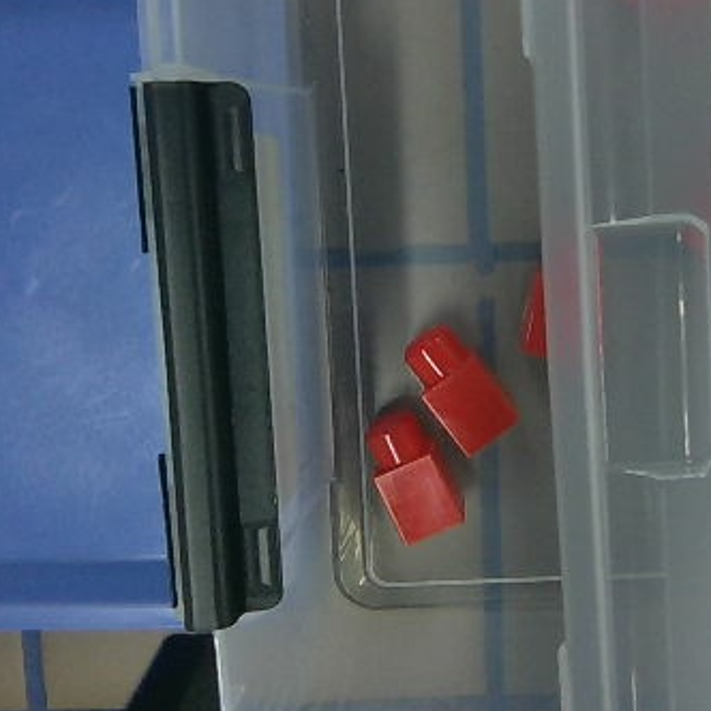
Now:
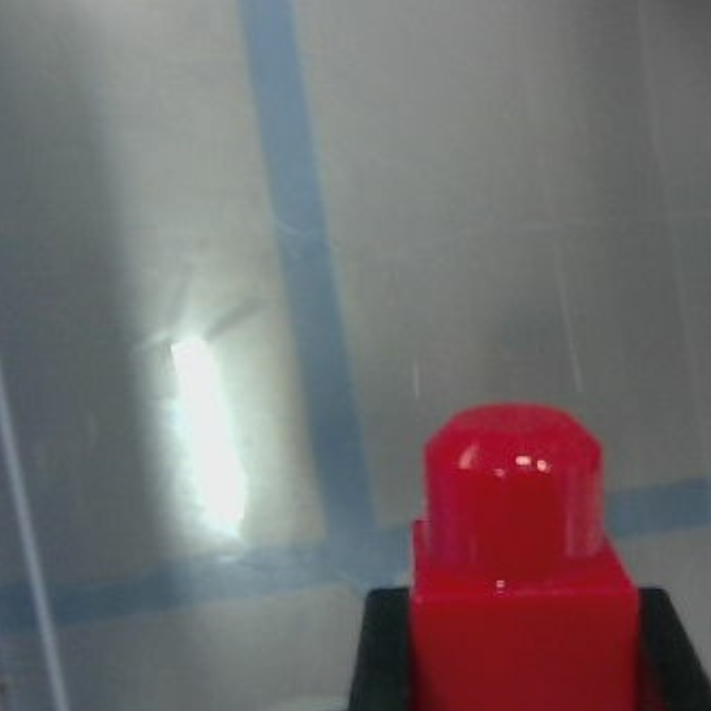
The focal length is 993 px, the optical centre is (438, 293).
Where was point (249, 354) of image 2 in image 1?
[446, 165]
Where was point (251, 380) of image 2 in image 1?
[446, 175]
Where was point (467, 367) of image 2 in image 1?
[534, 180]
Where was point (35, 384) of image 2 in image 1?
[359, 167]
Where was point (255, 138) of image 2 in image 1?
[460, 76]
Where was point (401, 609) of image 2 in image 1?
on the gripper
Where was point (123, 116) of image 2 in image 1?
[409, 62]
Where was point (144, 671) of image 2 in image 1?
[387, 290]
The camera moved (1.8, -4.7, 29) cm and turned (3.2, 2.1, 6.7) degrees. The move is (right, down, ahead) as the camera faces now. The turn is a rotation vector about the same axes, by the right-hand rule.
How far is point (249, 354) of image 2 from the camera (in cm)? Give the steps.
In image 1: (446, 165)
Lens distortion: small
Without the rotation = (446, 165) rotated by (-3.2, -2.1, -6.7) degrees = (398, 223)
Shift in x = 398 − 249 = 149 px
Pixels from centre = 398 − 438 = -40 px
Depth = (focal length × move right − pixels from centre × move ahead) ÷ shift = (993 × 1.8 − (-40) × 29) ÷ 149 = (1787.4 − (-1160)) ÷ 149 = 2947.4 ÷ 149 = 19.8 cm
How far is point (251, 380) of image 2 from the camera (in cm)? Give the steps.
In image 1: (446, 175)
Lens distortion: small
Without the rotation = (446, 175) rotated by (-3.2, -2.1, -6.7) degrees = (399, 233)
Shift in x = 399 − 251 = 148 px
Pixels from centre = 399 − 438 = -39 px
Depth = (focal length × move right − pixels from centre × move ahead) ÷ shift = (993 × 1.8 − (-39) × 29) ÷ 148 = (1787.4 − (-1131)) ÷ 148 = 2918.4 ÷ 148 = 19.7 cm
